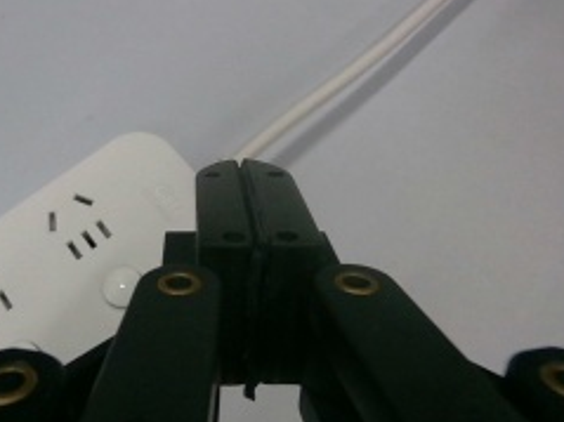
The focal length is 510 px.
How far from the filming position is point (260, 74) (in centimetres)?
25.1

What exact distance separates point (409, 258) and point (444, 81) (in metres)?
0.091

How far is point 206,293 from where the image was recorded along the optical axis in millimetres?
72

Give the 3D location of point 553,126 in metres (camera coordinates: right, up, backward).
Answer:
(0.121, 0.038, -0.253)

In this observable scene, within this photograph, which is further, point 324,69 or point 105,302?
point 324,69

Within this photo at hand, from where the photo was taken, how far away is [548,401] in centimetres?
6.2

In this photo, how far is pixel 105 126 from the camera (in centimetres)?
23.2

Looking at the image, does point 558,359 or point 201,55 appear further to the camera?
point 201,55

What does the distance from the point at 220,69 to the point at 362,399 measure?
21.2 cm

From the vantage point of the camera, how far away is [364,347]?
6.5cm

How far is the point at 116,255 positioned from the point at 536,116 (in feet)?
0.652

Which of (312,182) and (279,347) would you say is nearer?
(279,347)

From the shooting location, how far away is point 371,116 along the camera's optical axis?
24.7 centimetres

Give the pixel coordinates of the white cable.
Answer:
(376, 55)

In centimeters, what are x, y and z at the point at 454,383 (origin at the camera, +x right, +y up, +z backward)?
(1.9, -1.9, -6.1)

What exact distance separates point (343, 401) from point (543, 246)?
18.7cm

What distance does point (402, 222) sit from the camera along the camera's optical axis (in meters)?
0.228

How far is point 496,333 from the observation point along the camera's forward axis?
214 mm
